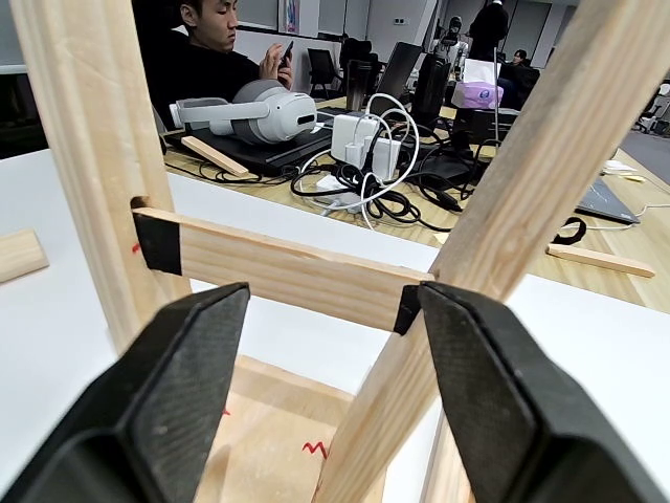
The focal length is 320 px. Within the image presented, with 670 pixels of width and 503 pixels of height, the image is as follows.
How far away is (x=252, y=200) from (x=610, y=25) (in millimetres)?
442

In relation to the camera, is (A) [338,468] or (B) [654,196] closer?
(A) [338,468]

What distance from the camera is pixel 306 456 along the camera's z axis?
0.566 ft

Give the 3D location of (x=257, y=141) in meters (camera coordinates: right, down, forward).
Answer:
(-0.153, -0.251, 0.625)

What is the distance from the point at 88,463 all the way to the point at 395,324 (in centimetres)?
9.7

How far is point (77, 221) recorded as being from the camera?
0.417 ft

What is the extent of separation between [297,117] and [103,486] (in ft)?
2.181

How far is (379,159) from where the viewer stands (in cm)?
53.1

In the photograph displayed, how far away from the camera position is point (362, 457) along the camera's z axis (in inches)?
5.21

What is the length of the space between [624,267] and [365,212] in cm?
35.7

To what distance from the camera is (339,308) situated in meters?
0.127

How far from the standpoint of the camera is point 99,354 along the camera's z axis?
237 millimetres

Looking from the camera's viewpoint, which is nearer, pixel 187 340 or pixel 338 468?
pixel 187 340

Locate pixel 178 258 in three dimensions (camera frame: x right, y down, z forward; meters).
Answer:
(-0.068, -0.005, 0.138)

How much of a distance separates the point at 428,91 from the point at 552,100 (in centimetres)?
105.1

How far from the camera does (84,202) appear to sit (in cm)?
12.2

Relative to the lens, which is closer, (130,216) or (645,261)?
(130,216)

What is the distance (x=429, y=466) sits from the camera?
0.641 feet

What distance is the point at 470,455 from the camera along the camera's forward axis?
7.0cm

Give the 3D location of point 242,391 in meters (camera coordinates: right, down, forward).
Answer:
(-0.058, 0.076, 0.198)

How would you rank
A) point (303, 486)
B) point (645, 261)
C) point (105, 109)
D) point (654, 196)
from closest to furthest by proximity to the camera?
point (105, 109)
point (303, 486)
point (645, 261)
point (654, 196)

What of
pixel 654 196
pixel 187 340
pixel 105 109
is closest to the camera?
pixel 187 340

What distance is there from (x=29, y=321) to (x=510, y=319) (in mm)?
341
